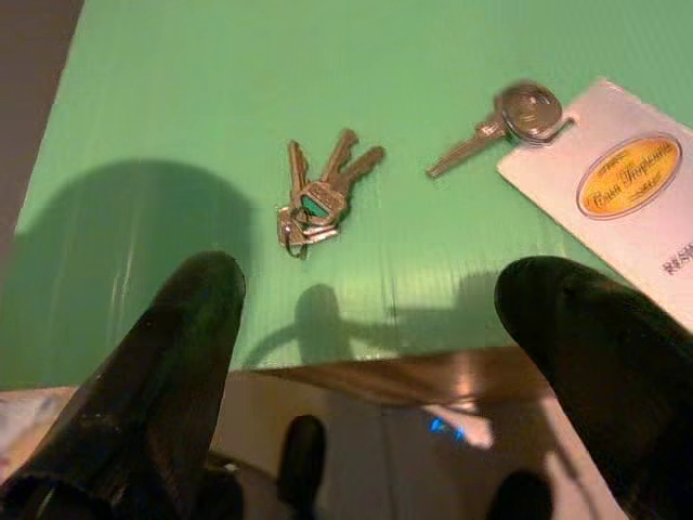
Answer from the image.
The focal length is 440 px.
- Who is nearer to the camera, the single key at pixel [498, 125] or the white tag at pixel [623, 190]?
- The white tag
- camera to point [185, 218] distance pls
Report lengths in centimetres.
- 21 centimetres
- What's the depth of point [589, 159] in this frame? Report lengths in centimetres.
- 16 centimetres
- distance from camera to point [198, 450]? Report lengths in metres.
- 0.08 metres
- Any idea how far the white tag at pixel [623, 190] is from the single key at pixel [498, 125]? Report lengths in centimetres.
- 5 centimetres
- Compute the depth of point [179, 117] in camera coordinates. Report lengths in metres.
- 0.25 metres
